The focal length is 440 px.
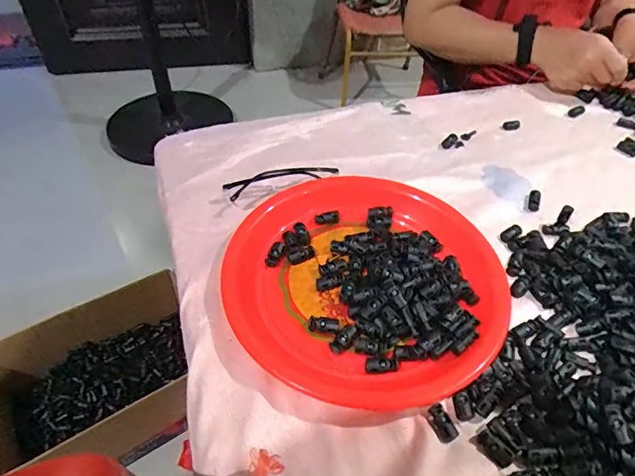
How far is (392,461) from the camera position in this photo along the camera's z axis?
1.060 feet

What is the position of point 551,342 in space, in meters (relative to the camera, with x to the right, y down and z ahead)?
(0.206, 0.092, 0.387)

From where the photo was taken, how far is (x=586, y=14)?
82.0 cm

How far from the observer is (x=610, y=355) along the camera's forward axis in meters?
0.38

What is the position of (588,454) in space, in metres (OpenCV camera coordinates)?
(0.197, 0.157, 0.320)

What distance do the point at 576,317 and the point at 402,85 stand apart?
5.095 ft

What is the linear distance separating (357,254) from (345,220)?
0.06 metres

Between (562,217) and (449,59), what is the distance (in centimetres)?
43.9

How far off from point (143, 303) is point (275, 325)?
508mm

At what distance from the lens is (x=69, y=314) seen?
0.75 meters

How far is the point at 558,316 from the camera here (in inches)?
15.86

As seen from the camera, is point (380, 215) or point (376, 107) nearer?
point (380, 215)

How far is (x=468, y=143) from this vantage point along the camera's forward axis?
600 mm

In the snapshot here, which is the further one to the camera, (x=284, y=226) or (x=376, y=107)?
(x=376, y=107)

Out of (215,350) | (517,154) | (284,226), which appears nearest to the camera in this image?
(215,350)

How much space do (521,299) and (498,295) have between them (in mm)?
37

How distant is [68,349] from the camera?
80.1 centimetres

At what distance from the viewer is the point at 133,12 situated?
1.55 metres

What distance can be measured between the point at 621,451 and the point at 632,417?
3.0 centimetres

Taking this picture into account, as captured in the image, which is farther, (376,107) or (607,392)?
(376,107)

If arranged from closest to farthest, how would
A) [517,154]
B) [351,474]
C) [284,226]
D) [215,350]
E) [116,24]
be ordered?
[351,474], [215,350], [284,226], [517,154], [116,24]

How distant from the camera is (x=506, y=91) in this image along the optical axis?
2.250 feet

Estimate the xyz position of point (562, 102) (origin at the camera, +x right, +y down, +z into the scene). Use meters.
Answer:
(0.375, -0.208, 0.673)
